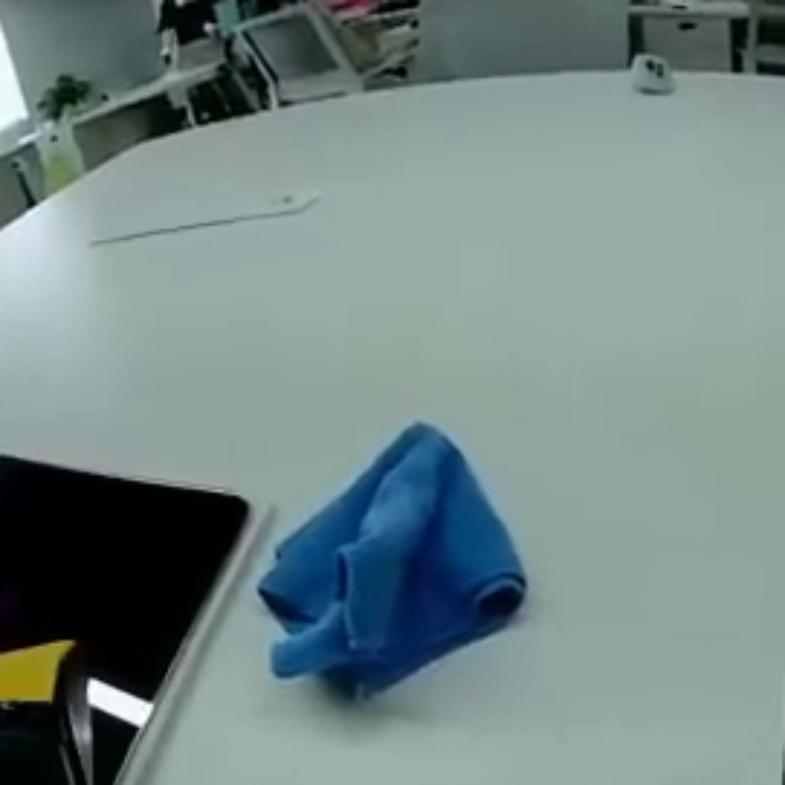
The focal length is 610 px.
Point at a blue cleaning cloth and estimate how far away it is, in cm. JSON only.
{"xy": [395, 563], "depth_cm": 17.7}
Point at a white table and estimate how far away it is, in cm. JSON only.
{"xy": [722, 406], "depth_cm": 24.5}
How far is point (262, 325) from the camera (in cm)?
38.0
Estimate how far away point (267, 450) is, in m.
0.280
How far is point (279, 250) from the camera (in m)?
0.476
